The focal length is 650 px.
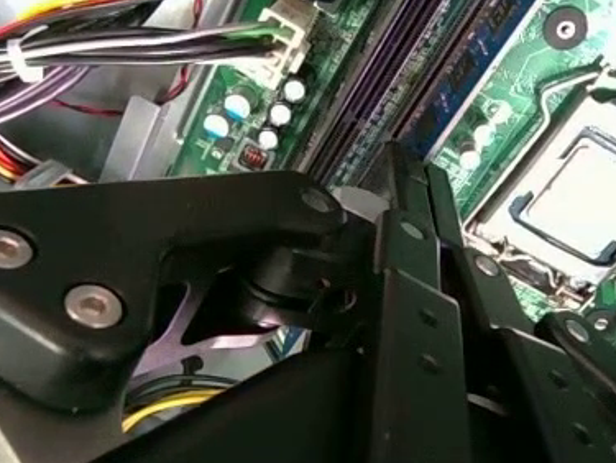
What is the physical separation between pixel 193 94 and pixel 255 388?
14.9 cm

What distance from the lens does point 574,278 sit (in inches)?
8.24

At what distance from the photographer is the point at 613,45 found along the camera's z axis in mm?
173

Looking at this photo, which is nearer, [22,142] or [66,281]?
[66,281]

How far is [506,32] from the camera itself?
6.89 inches

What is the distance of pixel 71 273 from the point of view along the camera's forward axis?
0.261 feet

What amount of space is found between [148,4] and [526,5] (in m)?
0.098

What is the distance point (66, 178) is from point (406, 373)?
160 mm

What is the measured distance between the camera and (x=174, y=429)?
7.0cm

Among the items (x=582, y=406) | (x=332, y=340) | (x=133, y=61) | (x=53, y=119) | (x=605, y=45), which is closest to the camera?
(x=582, y=406)

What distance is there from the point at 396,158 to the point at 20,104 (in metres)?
0.090

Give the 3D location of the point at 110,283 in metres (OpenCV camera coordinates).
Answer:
(-0.024, 0.006, 0.081)

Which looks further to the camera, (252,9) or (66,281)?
(252,9)

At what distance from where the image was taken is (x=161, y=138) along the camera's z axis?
8.75 inches

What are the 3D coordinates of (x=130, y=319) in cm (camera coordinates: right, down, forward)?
(-2.1, 1.0, 7.8)

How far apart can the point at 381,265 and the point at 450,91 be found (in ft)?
0.307

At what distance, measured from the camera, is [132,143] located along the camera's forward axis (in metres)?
0.222

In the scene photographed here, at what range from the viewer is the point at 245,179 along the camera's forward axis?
0.115 metres

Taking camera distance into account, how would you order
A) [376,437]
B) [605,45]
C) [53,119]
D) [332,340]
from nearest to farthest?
[376,437] < [332,340] < [605,45] < [53,119]

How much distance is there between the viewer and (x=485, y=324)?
0.362ft

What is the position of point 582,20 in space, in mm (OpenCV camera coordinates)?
(74, -57, 171)

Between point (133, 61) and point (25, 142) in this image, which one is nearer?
point (133, 61)

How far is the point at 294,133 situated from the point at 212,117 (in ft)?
0.083
